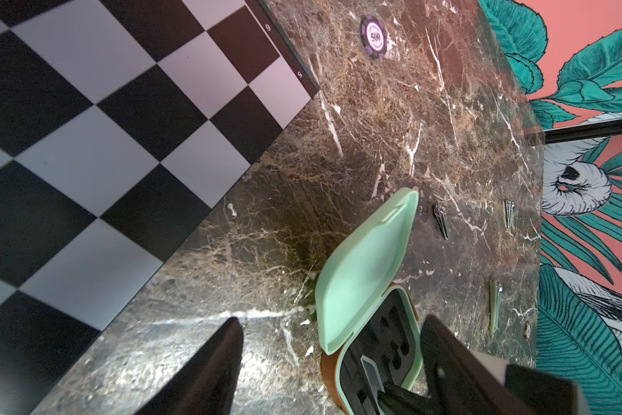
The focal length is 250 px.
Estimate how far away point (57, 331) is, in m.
0.094
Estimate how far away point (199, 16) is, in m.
0.129
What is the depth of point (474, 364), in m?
0.069
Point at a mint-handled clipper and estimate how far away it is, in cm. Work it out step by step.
Position in the image: (495, 286)
Edges: (495, 279), (495, 330)
Size in pixels = 330 - 279 = 51 px
True size ≈ 8.5 cm
Distance = focal length × true size / size in pixels = 250 × 8.5 / 51 = 41.7 cm
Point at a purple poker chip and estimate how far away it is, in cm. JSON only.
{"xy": [373, 37], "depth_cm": 25.6}
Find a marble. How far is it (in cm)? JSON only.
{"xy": [422, 119], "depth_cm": 31.5}
